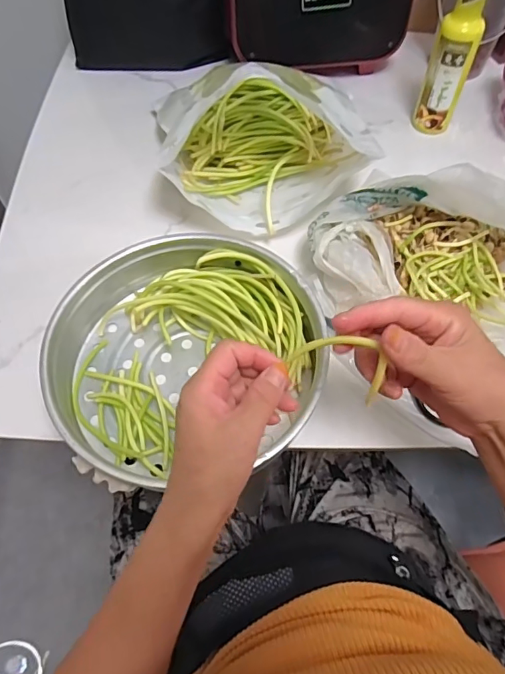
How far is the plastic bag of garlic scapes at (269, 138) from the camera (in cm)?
56.8
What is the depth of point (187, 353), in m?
0.432
